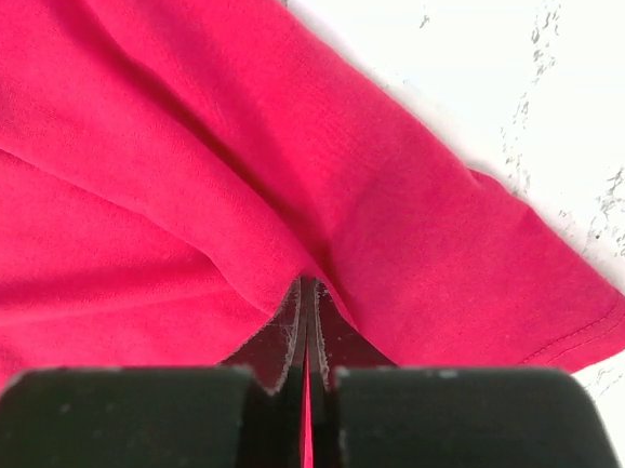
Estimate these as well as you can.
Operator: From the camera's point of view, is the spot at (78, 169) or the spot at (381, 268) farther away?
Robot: spot at (381, 268)
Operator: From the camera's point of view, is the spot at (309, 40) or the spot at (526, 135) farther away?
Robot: spot at (526, 135)
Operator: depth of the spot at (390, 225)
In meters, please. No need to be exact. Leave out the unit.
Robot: 0.16
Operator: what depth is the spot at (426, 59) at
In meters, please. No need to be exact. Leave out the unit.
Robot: 0.15
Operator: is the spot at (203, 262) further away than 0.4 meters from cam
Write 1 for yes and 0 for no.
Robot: 0
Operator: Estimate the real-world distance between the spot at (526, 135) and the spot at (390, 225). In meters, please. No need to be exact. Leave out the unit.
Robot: 0.06
